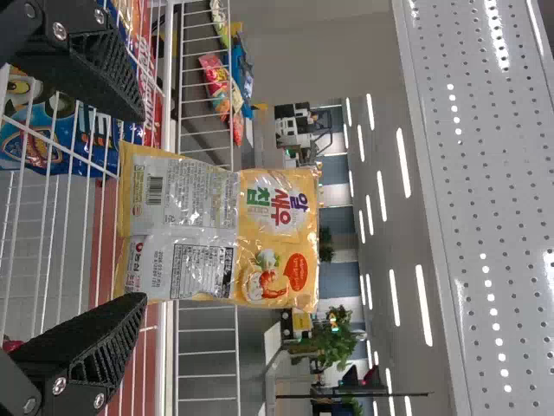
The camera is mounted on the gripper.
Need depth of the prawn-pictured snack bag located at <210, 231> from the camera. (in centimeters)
36.6cm
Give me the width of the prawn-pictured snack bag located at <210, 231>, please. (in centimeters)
14.1cm
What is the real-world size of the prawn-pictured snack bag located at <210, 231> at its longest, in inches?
8.9in
